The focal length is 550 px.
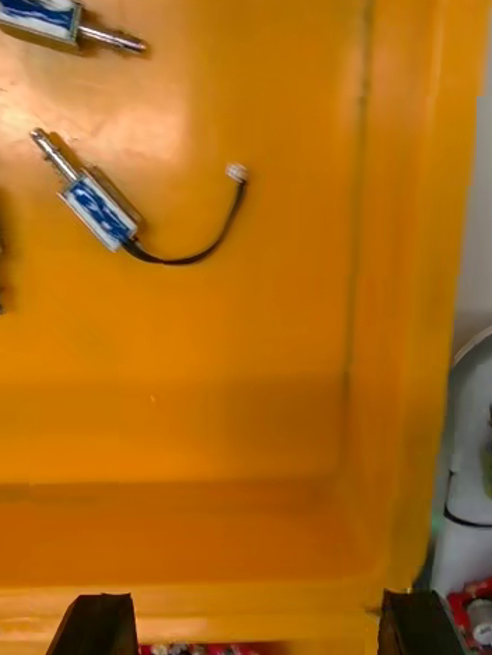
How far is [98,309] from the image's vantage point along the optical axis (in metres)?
0.244

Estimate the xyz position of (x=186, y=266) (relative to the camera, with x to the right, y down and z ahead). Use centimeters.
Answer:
(-2.5, -2.6, 23.9)

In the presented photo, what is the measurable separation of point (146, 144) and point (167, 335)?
0.081 meters

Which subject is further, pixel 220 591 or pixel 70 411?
pixel 70 411

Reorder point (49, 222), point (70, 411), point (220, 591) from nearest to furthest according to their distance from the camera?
1. point (220, 591)
2. point (49, 222)
3. point (70, 411)

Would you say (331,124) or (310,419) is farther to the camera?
(310,419)

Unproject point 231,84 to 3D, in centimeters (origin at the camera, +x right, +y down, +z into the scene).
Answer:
(-0.6, -9.4, 21.7)

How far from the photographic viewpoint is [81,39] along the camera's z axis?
20.8 cm

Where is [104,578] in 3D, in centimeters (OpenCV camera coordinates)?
(-5.6, 10.0, 21.5)

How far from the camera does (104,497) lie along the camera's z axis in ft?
0.868

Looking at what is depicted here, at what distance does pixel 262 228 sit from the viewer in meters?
0.234

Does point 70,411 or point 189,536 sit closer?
point 189,536

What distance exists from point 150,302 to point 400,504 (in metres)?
0.133

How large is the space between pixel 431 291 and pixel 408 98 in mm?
62

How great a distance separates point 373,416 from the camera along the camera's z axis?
0.716ft

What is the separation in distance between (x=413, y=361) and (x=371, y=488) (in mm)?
69

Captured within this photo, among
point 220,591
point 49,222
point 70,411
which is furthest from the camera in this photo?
point 70,411

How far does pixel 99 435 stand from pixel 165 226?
0.342 feet

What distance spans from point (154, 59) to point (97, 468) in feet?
0.602

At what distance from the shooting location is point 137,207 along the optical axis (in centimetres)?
23.1

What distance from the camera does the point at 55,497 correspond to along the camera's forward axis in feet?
0.869

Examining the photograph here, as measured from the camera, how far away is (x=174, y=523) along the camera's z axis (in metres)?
0.246

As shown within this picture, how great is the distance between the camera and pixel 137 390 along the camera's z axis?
256mm
